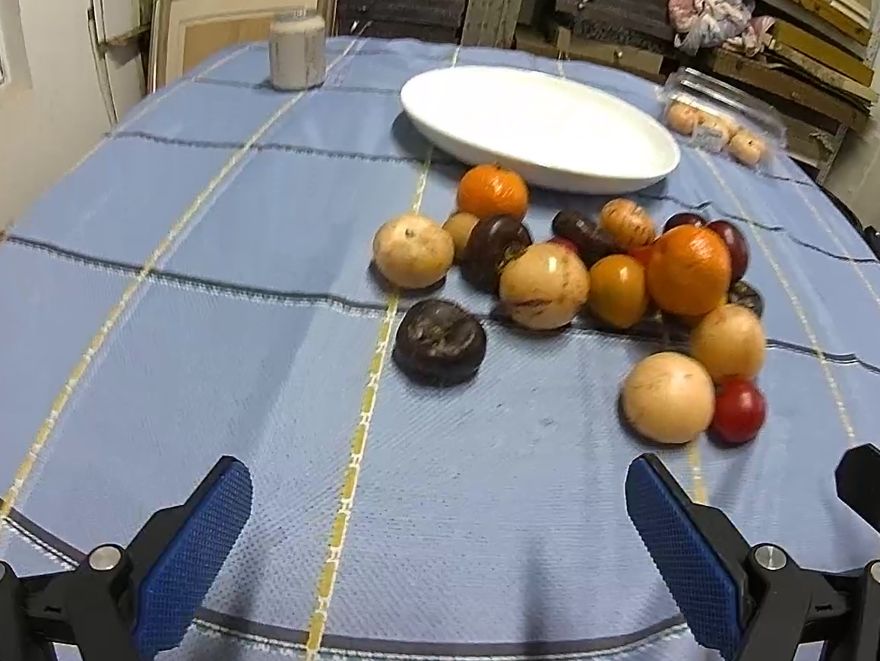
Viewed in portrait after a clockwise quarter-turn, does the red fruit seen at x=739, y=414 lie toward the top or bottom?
bottom
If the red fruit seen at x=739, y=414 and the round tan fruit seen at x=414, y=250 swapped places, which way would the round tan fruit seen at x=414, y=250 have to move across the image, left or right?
right
